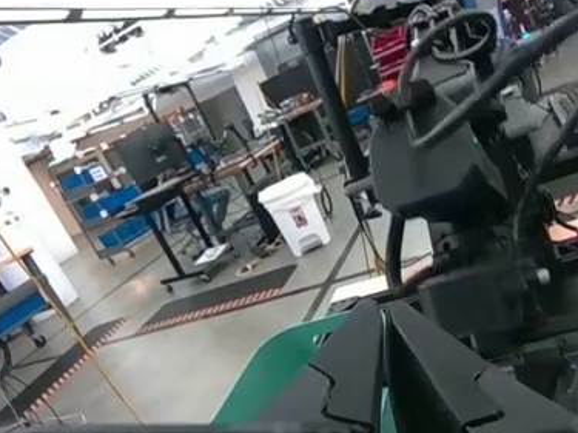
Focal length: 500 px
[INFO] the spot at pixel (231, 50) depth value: 571.2 centimeters
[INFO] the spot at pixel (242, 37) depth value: 569.1 centimeters
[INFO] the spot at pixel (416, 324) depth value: 8.9 centimeters
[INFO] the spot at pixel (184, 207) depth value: 521.6 centimeters
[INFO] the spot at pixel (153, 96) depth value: 562.7 centimeters
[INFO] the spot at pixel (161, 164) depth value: 469.1 centimeters
